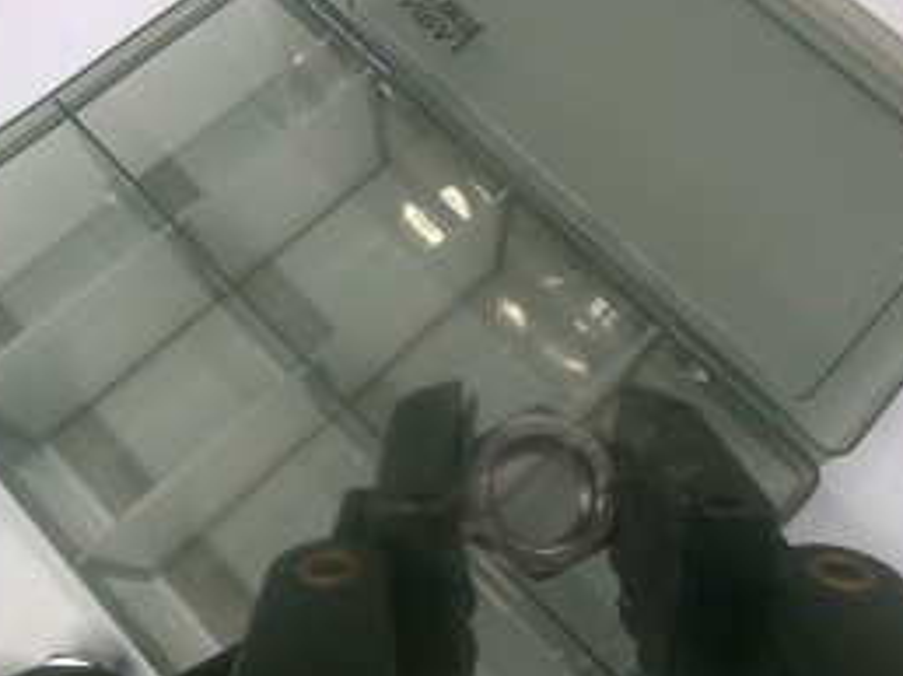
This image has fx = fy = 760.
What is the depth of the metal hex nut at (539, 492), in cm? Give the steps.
Actual size ≈ 2.1 cm
Opposite edges: (539, 415), (539, 579)
Size in pixels = 579 - 415 = 164 px
Distance = focal length * actual size / size in pixels = 760 * 2.1 / 164 = 9.7 cm
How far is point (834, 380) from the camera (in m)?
0.208
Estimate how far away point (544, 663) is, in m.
0.191
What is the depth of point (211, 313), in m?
0.214
